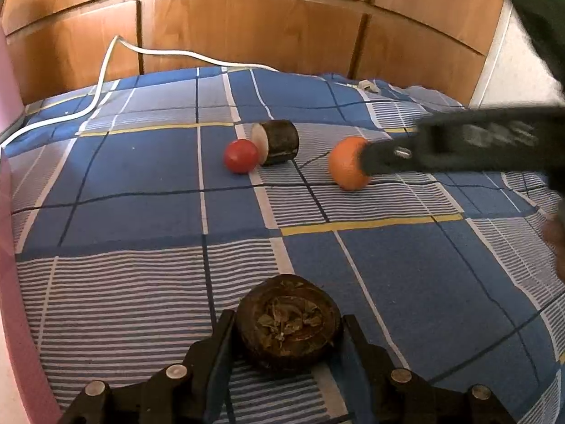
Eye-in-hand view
(1) I'm trying to figure out which is smaller in real life, the dark brown round fruit @ (289, 323) or the small red fruit @ (240, 156). Which is it?
[1] the small red fruit
[2] the dark brown round fruit
Solution: [1]
(2) Judging by depth from the camera, is the small red fruit @ (240, 156) closer or farther than the dark brown round fruit @ (289, 323)?
[1] closer
[2] farther
Solution: [2]
(3) To land on the small red fruit @ (240, 156), should the dark brown round fruit @ (289, 323) move up or down on screen?
[1] down
[2] up
Solution: [2]
